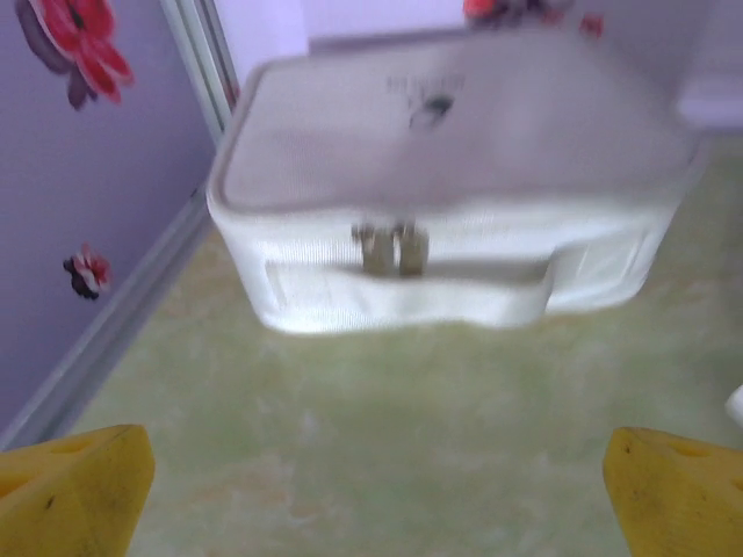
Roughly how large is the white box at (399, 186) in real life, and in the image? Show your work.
Real size: about 23.8 cm
Edges: (207, 204), (703, 159)
Size in the image = sqrt((703 - 207)^2 + (204 - 159)^2) = 498 px
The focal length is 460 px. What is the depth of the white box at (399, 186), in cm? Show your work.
Distance = focal length * real size / size in the image = 460 * 23.8 / 498 = 22.0 cm
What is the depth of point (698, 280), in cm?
27.6
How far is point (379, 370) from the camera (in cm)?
25.3
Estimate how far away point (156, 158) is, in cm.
41.6
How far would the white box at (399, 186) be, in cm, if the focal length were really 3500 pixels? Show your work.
Distance = focal length * real size / size in the image = 3500 * 23.8 / 498 = 167.3 cm
